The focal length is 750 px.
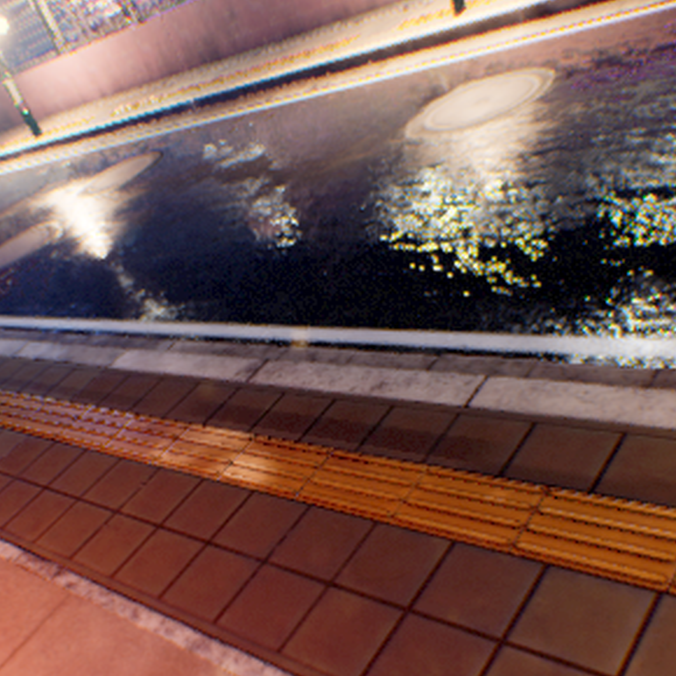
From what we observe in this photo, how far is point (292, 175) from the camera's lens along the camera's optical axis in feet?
25.9

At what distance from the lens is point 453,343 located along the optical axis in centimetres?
418

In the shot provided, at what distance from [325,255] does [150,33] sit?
10.9m

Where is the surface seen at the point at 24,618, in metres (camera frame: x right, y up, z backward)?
(-1.40, -1.25, -3.05)

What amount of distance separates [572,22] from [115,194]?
5.72 meters

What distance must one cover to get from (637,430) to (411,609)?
109 centimetres

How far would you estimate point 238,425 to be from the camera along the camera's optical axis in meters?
3.82

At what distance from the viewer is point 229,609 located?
106 inches

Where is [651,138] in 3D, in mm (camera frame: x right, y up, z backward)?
(2037, 1243, -5505)

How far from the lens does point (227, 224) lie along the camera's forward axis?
7.39 meters

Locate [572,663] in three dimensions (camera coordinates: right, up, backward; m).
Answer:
(0.67, -0.94, -2.08)

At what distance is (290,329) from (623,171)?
2337 mm

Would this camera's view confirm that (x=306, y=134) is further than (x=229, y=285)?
Yes

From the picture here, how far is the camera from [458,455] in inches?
120

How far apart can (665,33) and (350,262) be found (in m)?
3.66

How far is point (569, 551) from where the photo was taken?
2.44 metres

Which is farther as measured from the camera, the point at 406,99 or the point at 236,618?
the point at 406,99

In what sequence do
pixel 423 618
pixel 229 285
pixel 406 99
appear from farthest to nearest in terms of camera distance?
pixel 406 99 → pixel 229 285 → pixel 423 618

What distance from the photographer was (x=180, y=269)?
6.84 metres

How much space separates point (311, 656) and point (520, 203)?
3783 millimetres

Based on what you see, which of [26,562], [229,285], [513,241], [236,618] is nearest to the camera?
[236,618]

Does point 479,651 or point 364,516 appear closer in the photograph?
point 479,651

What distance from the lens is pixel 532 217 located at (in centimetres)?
514
